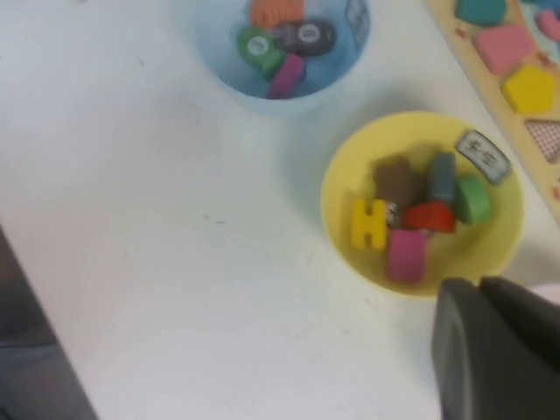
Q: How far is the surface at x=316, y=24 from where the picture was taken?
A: 0.388 m.
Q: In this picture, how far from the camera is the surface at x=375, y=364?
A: 0.346 m.
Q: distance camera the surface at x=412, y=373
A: 0.342 m.
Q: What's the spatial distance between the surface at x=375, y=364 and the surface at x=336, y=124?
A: 0.174 m.
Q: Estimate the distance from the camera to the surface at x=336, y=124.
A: 0.396 m.
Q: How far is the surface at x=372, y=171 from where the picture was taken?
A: 0.368 m.
